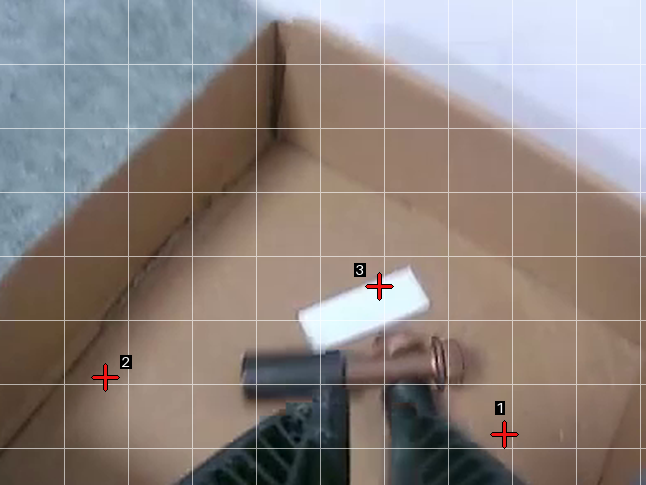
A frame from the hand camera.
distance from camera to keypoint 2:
10 in
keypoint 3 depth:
11 in
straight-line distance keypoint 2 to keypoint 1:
6 in
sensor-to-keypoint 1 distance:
11 in
